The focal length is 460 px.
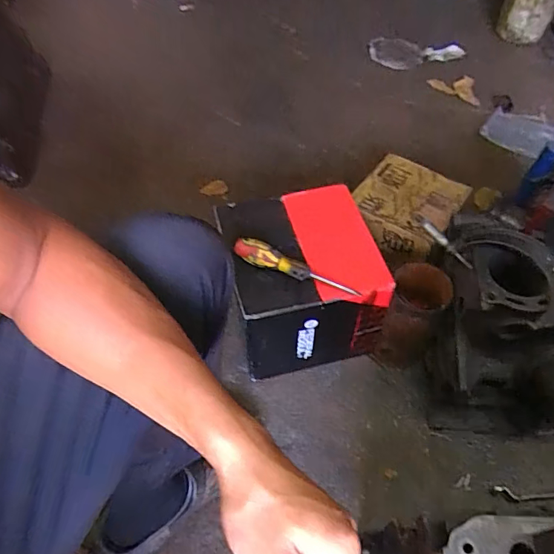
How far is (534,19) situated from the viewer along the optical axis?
1.44 metres

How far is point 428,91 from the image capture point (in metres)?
1.43

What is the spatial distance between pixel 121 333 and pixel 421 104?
1191 millimetres

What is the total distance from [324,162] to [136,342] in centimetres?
103.2

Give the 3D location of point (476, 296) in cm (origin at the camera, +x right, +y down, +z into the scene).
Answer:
(28.7, 3.1, 63.8)

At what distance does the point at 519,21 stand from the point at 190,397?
1.64 m

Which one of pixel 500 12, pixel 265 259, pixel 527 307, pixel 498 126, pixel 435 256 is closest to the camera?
pixel 527 307

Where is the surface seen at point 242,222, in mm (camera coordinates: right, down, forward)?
(-58, -89, 814)

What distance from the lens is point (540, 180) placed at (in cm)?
92.9

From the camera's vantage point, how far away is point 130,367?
31.5cm

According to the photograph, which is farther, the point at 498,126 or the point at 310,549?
the point at 498,126

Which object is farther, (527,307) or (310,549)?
(527,307)

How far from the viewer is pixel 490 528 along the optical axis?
12.44 inches

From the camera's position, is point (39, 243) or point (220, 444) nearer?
point (220, 444)

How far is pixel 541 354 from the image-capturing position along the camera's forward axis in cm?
62.7

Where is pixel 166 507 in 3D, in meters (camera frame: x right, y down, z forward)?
(-0.151, 0.318, 0.606)

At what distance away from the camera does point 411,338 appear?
75.6cm

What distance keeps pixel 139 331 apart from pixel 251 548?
0.525 ft

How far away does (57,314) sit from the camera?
329mm

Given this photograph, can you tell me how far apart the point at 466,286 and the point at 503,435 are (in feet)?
0.95

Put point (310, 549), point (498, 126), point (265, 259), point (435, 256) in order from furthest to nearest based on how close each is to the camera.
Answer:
1. point (498, 126)
2. point (435, 256)
3. point (265, 259)
4. point (310, 549)

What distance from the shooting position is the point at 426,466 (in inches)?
28.40

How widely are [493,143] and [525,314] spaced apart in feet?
2.67
